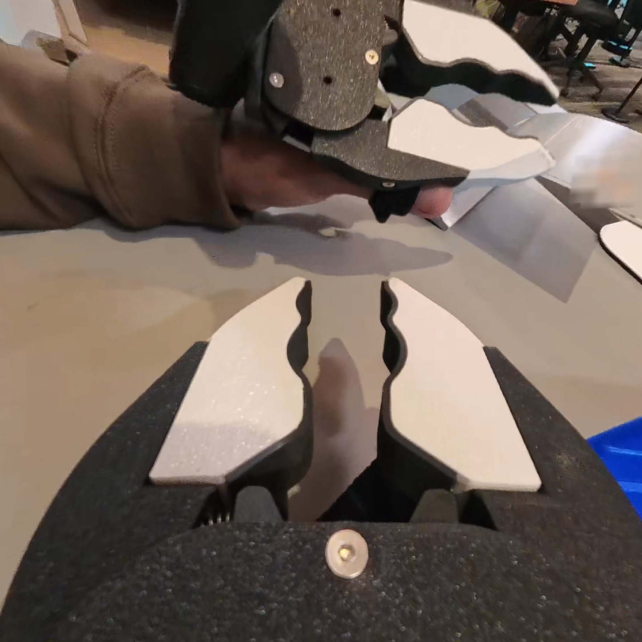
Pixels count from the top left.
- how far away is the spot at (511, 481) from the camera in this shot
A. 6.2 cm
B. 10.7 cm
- A. 6.2 cm
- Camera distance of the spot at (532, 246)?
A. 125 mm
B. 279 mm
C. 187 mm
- B. 279 mm
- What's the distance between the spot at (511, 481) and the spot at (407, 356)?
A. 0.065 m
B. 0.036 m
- B. 0.036 m
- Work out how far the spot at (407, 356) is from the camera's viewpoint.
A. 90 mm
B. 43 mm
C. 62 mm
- A. 90 mm
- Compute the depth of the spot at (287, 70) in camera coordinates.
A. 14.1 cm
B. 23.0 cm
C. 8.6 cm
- A. 14.1 cm
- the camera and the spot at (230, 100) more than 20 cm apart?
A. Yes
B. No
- B. No
